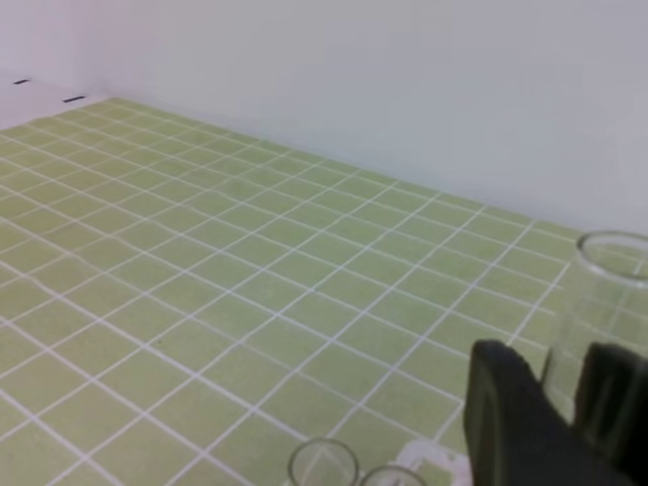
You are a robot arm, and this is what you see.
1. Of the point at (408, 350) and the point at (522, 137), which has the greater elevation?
point at (522, 137)
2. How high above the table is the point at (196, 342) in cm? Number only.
0.0
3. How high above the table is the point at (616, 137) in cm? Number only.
8.5
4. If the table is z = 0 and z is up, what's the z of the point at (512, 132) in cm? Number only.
7.2
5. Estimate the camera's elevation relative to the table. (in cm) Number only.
25.4
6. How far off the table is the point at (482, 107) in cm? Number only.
8.9
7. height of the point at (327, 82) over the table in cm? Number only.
8.5
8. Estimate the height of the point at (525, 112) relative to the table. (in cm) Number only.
9.2
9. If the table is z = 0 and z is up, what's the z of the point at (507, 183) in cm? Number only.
2.3
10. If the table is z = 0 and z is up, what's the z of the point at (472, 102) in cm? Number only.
9.2
